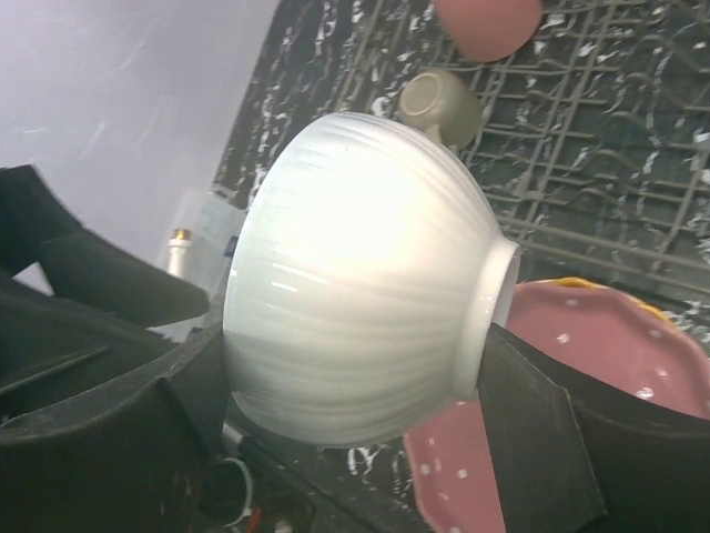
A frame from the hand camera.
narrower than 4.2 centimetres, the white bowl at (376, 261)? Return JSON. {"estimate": false}
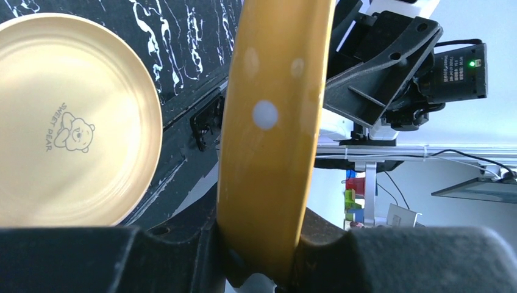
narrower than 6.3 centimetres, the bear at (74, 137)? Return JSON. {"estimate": true}
